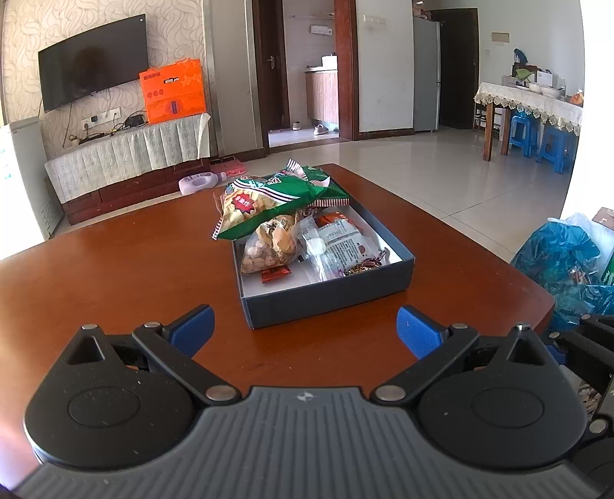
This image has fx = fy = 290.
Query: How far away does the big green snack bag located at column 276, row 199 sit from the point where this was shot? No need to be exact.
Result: 0.3 meters
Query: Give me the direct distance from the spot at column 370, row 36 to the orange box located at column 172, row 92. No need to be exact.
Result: 2.0 meters
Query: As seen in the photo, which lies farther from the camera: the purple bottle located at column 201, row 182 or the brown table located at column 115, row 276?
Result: the purple bottle
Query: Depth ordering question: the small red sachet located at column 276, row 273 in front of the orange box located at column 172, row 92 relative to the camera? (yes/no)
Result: yes
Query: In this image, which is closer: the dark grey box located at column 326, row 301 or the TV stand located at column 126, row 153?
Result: the dark grey box
